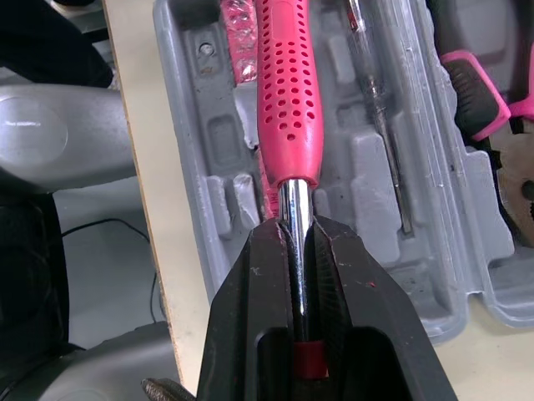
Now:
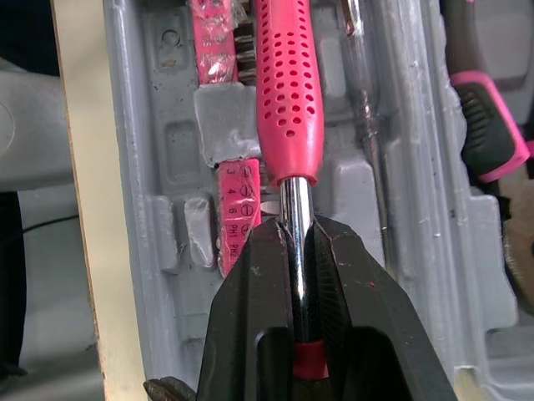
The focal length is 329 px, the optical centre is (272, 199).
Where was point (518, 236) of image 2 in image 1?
[509, 182]
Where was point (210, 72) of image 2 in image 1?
[244, 73]
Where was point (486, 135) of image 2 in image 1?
[474, 102]
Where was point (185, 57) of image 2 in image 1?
[220, 63]
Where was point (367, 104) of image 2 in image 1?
[373, 86]
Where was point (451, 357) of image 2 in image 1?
[462, 285]
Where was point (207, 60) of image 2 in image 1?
[240, 64]
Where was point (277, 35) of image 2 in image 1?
moved
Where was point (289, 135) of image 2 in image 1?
moved
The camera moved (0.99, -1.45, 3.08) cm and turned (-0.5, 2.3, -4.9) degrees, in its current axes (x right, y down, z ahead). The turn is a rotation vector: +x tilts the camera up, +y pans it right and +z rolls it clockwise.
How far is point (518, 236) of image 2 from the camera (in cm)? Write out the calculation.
Match in image 1: (509, 182)
Lens distortion: small
With the camera's turn undone = (509, 182) rotated by (0.5, -2.3, 4.9) degrees = (490, 199)
Parallax in y = 199 - 236 = -37 px
Pixels from centre = 199 - 199 = 0 px
Depth = (focal length × move down - pixels from centre × move ahead) / parallax = (329 × (-1.45) - 0 × 3.08) / (-37) = (-477.05 - 0) / (-37) = -477.05 / (-37) = 12.9 cm
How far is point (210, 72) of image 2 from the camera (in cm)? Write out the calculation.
Match in image 1: (244, 73)
Lens distortion: small
With the camera's turn undone = (244, 73) rotated by (0.5, -2.3, 4.9) degrees = (242, 67)
Parallax in x = 242 - 210 = 32 px
Pixels from centre = 242 - 272 = -30 px
Depth = (focal length × move right - pixels from centre × move ahead) / parallax = (329 × 0.99 - (-30) × 3.08) / 32 = (325.71 - (-92.4)) / 32 = 418.11 / 32 = 13.1 cm
